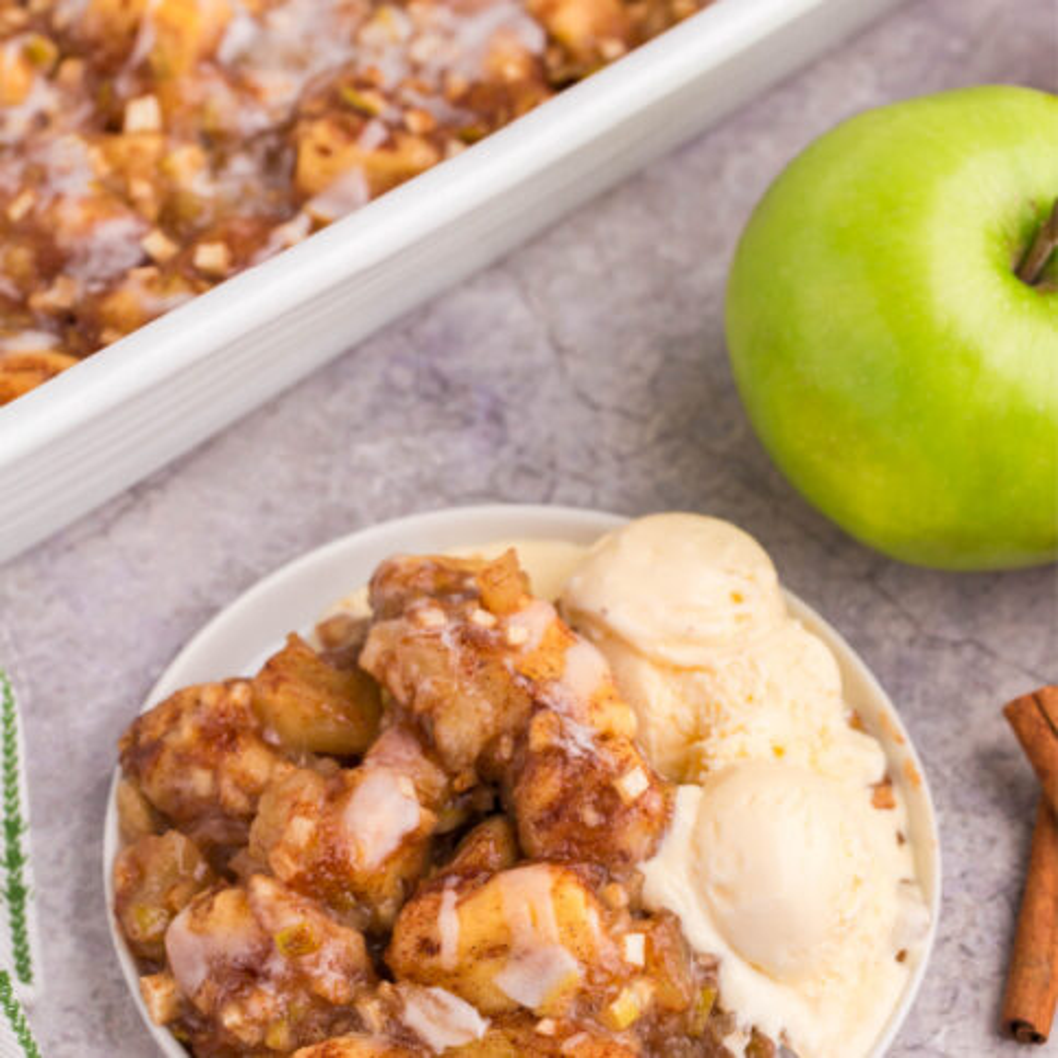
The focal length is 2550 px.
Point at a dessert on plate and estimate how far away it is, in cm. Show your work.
Location: (521, 825)
Edges: (121, 851), (895, 798)
Size in pixels = sqrt((895 - 121)^2 + (851 - 798)^2) = 776 px
Real size ≈ 13.5 cm
Distance = focal length * real size / size in pixels = 2550 * 13.5 / 776 = 44.4 cm
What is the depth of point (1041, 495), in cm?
47.5
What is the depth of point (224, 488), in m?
0.522
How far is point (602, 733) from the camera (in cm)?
44.3
